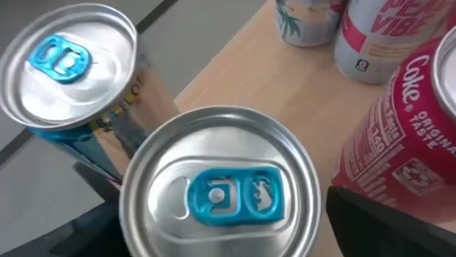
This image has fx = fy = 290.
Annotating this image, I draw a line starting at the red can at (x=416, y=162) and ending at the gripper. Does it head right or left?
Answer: Left.
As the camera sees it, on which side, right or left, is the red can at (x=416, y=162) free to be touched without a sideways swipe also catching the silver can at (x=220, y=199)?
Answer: Right.
